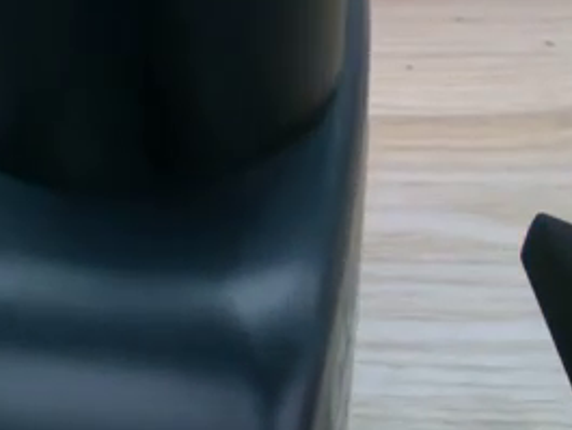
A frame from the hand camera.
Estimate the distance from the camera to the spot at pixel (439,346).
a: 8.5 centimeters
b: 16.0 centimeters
b: 16.0 centimeters
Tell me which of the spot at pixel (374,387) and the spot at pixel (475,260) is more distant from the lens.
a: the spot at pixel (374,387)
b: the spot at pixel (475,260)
b: the spot at pixel (475,260)
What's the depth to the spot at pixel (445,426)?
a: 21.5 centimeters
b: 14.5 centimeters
b: 14.5 centimeters
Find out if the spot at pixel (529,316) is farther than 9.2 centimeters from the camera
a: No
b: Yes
b: Yes
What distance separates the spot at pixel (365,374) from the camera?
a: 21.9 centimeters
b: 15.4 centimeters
b: 15.4 centimeters
